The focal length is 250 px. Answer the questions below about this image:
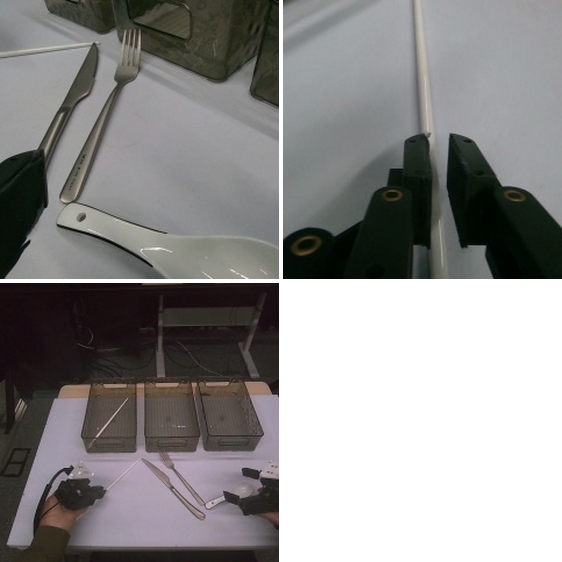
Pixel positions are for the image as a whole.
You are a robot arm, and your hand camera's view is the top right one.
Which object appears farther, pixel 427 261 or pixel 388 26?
pixel 388 26

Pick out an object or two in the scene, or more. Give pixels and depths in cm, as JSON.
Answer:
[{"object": "white stick", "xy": [421, 70], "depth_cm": 14.0}]

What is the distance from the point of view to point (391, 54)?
146 mm

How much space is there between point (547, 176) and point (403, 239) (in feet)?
0.339

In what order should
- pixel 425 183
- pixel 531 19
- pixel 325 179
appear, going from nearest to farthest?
pixel 425 183 < pixel 325 179 < pixel 531 19

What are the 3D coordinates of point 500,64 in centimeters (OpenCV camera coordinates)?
(4.7, -4.5, 15.3)

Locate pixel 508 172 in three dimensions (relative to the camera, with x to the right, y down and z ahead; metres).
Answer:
(0.044, 0.017, 0.128)

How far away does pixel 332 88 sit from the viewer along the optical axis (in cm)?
13.4

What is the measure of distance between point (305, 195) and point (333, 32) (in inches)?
3.74

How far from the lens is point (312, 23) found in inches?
5.81

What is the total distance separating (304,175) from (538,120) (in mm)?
125

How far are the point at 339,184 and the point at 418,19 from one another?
11.0 centimetres

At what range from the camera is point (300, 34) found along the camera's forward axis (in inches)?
5.67

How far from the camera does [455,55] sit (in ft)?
0.498

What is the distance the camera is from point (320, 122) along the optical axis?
4.95 inches

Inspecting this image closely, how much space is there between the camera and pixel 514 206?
0.063 m

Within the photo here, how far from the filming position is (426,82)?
136 mm
